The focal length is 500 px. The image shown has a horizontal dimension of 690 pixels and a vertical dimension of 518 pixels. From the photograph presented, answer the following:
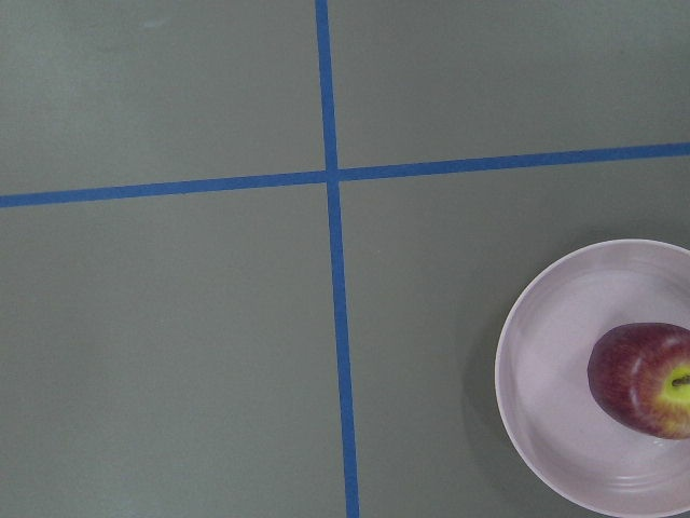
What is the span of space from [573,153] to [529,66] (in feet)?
0.261

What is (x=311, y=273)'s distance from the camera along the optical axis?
410 mm

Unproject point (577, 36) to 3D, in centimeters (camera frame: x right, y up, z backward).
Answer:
(18.9, 18.3, -40.6)

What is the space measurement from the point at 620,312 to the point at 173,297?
358 mm

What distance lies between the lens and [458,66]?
0.410m

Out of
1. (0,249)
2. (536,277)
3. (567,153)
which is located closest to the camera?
(536,277)

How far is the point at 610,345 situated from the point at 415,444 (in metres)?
0.163

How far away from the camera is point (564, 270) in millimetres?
379

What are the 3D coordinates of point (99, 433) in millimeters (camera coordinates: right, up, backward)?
(-203, -143, -414)

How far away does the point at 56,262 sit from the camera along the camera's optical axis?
16.68 inches

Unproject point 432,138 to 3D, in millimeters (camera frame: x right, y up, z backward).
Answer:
(72, 100, -409)

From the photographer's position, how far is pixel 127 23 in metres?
0.431

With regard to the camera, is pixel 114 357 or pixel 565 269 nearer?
pixel 565 269

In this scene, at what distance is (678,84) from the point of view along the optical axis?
398 mm

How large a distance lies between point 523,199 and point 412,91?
0.126 metres

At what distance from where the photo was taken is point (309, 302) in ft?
1.340

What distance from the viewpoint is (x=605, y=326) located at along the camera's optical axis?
1.275ft

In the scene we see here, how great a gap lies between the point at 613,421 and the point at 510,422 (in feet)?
0.278

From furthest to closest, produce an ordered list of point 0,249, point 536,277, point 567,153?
point 0,249, point 567,153, point 536,277

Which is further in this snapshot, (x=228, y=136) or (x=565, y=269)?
(x=228, y=136)

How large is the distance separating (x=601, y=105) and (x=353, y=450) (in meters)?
0.341

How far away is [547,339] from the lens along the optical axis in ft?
1.281

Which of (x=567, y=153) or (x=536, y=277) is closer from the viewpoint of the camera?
(x=536, y=277)
